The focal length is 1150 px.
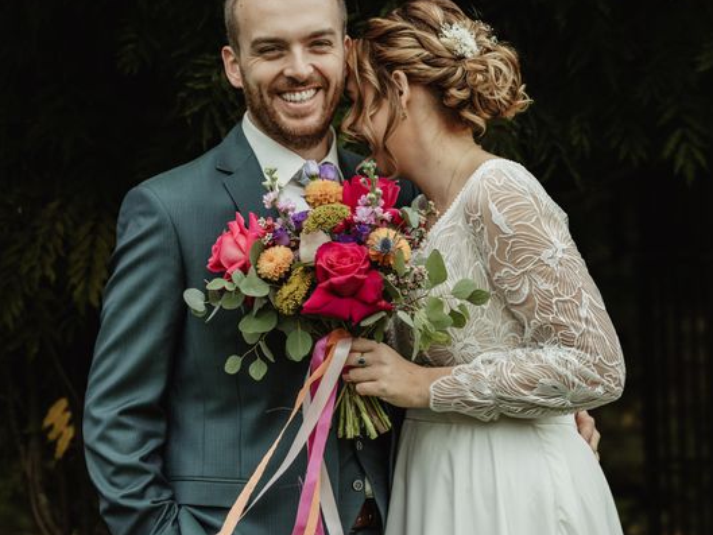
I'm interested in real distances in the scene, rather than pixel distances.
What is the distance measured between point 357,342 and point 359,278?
32 centimetres

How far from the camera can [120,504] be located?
2577 millimetres

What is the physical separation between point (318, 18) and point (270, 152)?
1.14 feet

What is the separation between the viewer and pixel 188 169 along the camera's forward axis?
2.79m

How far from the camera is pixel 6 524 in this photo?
647cm

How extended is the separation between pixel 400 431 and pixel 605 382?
604 millimetres

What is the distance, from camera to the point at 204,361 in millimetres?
2677

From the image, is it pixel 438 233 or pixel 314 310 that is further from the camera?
pixel 438 233

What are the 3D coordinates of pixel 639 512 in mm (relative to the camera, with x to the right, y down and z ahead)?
(1932, 1675, 7846)

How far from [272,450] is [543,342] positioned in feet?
2.22

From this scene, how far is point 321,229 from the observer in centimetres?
239

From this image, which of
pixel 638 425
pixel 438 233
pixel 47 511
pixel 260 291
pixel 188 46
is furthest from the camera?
pixel 638 425

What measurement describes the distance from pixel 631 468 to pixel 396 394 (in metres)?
6.01

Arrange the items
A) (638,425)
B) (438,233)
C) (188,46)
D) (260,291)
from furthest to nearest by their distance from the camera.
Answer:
(638,425)
(188,46)
(438,233)
(260,291)

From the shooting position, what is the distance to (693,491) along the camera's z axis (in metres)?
5.89

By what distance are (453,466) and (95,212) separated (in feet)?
5.22

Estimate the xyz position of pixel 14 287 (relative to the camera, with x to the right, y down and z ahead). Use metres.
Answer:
(-1.09, 0.06, 3.68)

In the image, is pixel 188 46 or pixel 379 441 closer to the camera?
pixel 379 441

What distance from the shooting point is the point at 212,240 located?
270 centimetres

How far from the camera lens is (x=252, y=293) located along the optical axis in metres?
2.34

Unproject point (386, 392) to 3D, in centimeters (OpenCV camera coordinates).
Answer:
(7, 29, 262)

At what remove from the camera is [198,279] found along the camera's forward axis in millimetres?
2673

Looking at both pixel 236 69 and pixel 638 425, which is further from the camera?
pixel 638 425
